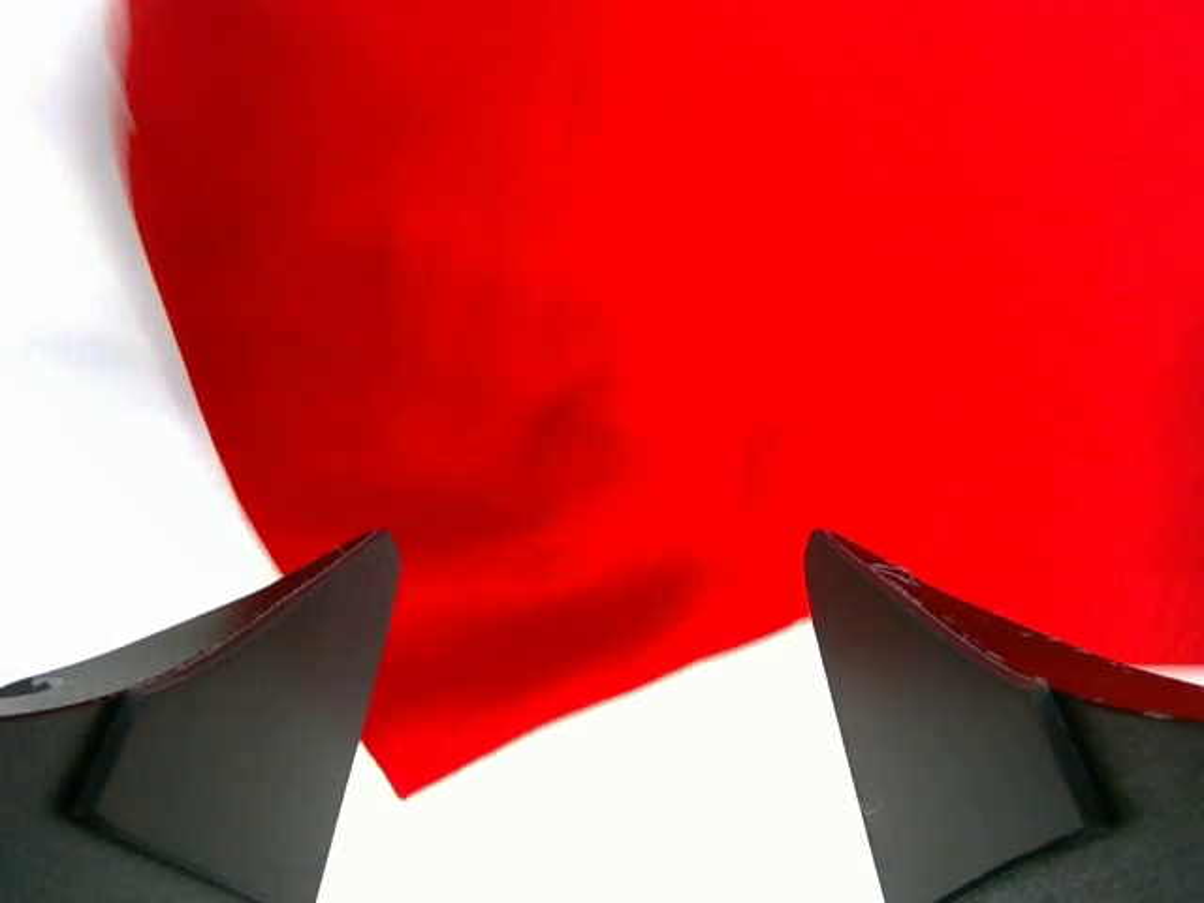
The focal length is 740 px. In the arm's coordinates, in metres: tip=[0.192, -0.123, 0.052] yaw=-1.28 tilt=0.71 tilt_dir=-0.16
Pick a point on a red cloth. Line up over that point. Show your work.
Red cloth: at (599, 300)
Spot straight below the gripper: (541, 490)
Offset right in the picture ~ 0.015 m
Offset up in the picture ~ 0.047 m
Picture right, in the arm's axes = (cos(yaw), sin(yaw)) = (cos(-1.28), sin(-1.28)) = (0.287, -0.958)
Picture up, in the arm's axes = (-sin(yaw), cos(yaw)) = (0.958, 0.287)
Move = offset right * picture right + offset up * picture up = 0.015 * (0.287, -0.958) + 0.047 * (0.958, 0.287) = (0.049, -0.001) m
Goal = tip + move = (0.192, -0.123) + (0.049, -0.001) = (0.241, -0.124) m
Distance to move = sqrt(0.049**2 + (-0.001)**2) = 0.049 m
Lined up before moving (within 0.02 m)? 0.049 >= 0.02, so no
